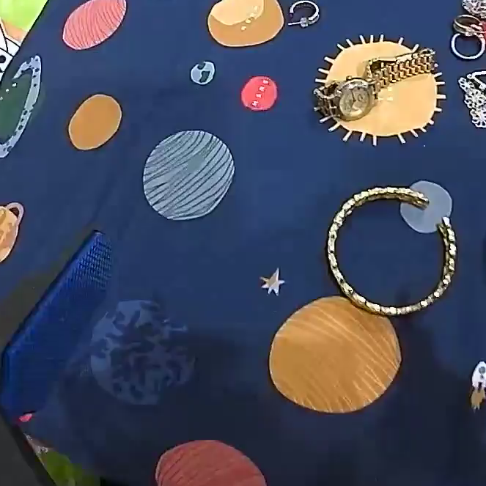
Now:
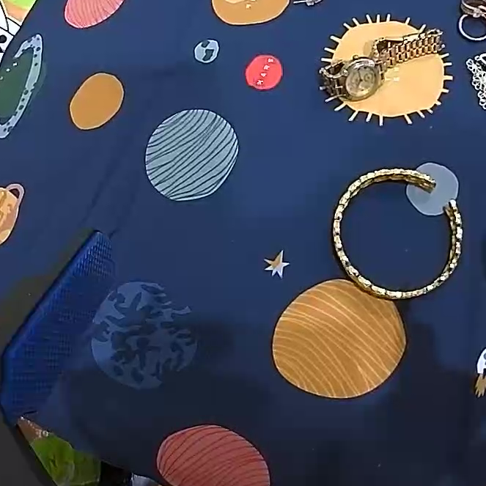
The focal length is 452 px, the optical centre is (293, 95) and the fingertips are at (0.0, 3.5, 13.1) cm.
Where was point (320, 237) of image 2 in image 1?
[315, 255]
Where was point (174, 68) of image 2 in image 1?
[171, 89]
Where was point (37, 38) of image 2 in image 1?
[35, 59]
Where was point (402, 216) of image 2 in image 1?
[396, 233]
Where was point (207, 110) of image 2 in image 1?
[203, 131]
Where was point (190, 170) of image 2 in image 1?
[187, 190]
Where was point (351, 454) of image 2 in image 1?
[348, 467]
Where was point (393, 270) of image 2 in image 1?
[388, 287]
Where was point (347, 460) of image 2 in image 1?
[344, 473]
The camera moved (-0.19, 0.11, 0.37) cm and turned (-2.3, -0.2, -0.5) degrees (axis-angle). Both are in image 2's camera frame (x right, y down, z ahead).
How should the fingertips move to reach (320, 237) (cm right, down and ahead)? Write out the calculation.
In image 1: (315, 255)
Lens distortion: small
With the camera's turn undone = (315, 255) rotated by (2.3, 0.2, 0.5) degrees = (315, 235)
Parallax in x = 315 - 320 = -5 px, too small to triangulate
Depth: about 19.2 cm
Right of the camera: about 1.2 cm
Down from the camera: about 6.2 cm
From the fingertips = (right, down, depth) - fingertips = (1.2, 6.2, 19.2) - (0.0, 3.5, 13.1) = (1.2, 2.7, 6.1) cm
Between the fingers? no
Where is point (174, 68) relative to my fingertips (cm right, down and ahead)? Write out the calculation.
In image 1: (171, 89)
Lens distortion: small
With the camera's turn undone = (171, 89) rotated by (2.3, 0.2, 0.5) degrees = (173, 70)
Parallax in y = 70 - 68 = 2 px, too small to triangulate
Depth: about 24.5 cm
Right of the camera: about -6.6 cm
Down from the camera: about -1.5 cm
From the fingertips = (right, down, depth) - fingertips = (-6.6, -1.5, 24.5) - (0.0, 3.5, 13.1) = (-6.6, -5.0, 11.4) cm
Between the fingers? no
